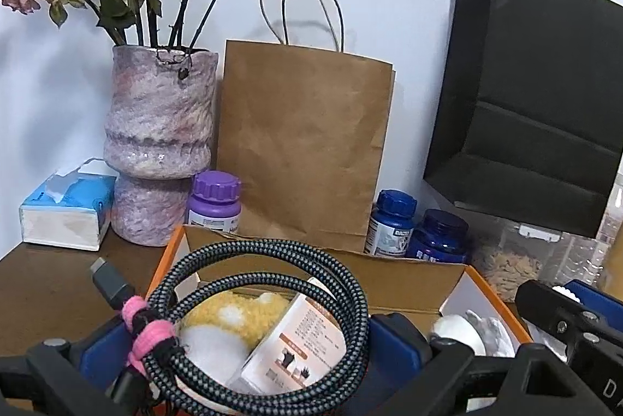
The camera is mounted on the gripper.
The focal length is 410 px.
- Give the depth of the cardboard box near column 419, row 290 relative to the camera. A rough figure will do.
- The cardboard box near column 419, row 290 sits about 44 centimetres away.
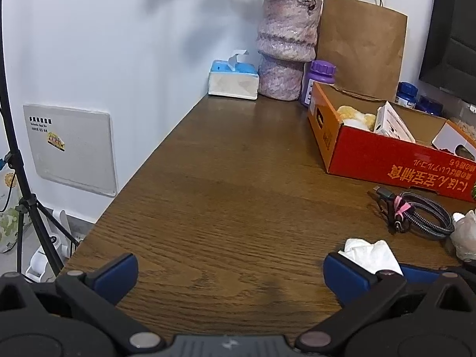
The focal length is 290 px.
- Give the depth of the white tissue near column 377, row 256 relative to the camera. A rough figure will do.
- The white tissue near column 377, row 256 sits about 23 centimetres away.
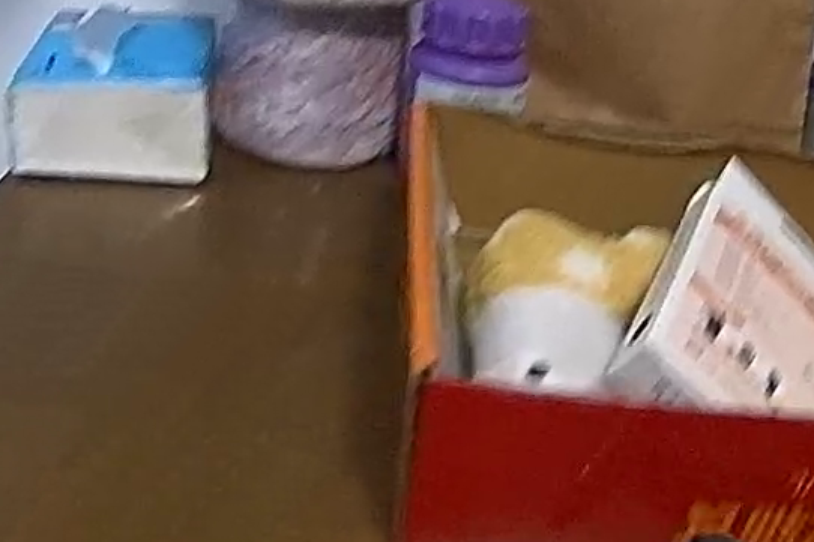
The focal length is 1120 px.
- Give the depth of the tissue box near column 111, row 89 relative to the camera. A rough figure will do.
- The tissue box near column 111, row 89 sits about 56 centimetres away.
